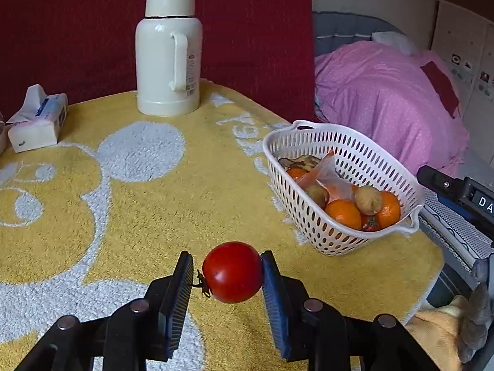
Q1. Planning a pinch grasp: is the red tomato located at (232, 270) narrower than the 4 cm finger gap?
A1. yep

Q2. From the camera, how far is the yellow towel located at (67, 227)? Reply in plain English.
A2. Maybe 23 cm.

